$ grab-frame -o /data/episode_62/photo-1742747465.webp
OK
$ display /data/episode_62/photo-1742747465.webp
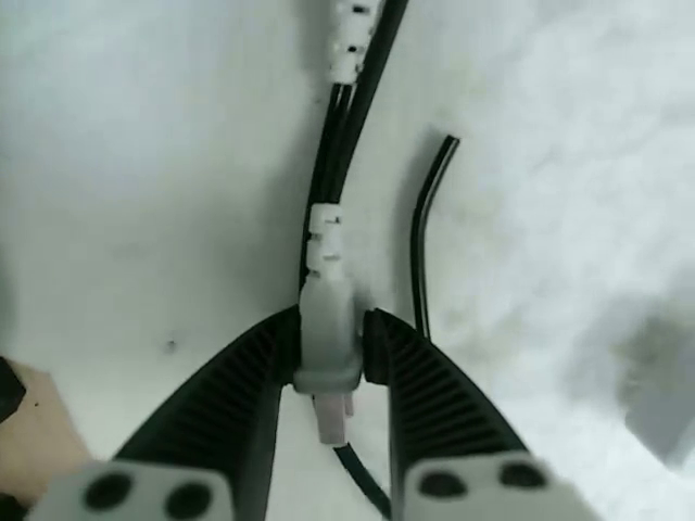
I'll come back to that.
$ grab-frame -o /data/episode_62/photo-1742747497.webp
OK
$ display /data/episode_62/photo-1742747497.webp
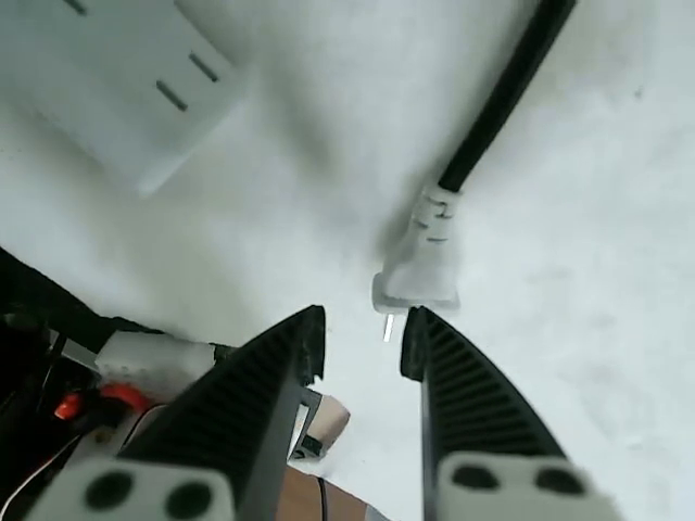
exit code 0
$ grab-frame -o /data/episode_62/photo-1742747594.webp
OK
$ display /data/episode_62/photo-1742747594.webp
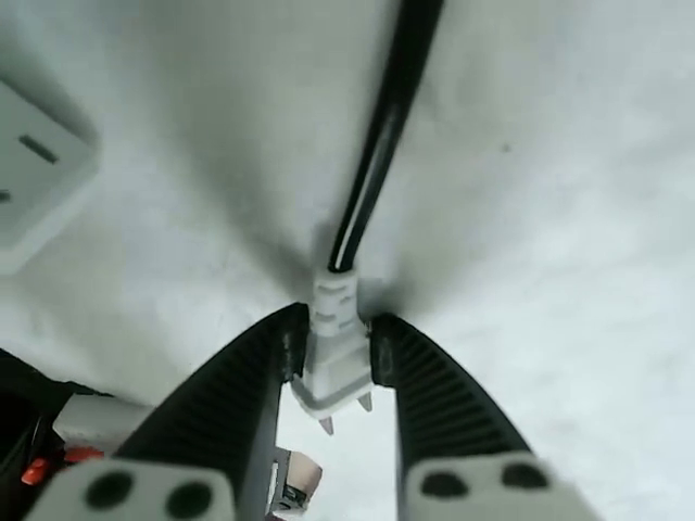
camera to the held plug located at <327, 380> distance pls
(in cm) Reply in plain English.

Its depth is about 12.4 cm.

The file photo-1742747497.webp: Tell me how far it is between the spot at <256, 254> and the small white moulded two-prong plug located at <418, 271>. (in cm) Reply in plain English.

~5.5 cm

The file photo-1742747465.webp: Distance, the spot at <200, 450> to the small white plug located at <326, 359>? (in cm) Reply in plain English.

It comes to 4.0 cm.

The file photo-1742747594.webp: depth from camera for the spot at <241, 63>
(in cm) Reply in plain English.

I'd say 8.0 cm.

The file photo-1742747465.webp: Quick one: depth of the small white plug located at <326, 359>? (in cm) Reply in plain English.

I'd estimate 11.8 cm.

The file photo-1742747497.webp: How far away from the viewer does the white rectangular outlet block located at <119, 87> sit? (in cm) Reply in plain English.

About 8.9 cm.

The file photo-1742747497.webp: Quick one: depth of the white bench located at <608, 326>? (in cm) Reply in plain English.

That's 14.0 cm.

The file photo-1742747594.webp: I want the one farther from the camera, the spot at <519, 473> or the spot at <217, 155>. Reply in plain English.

That would be the spot at <217, 155>.

